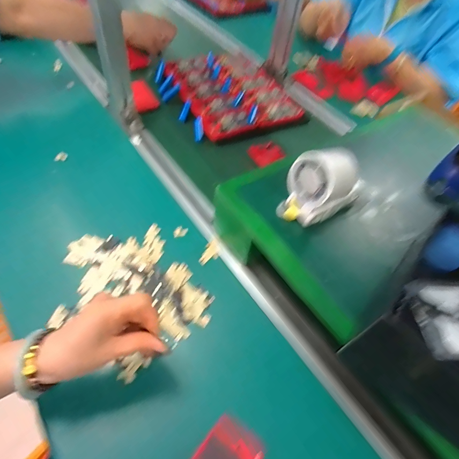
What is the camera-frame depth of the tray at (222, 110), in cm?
76.6
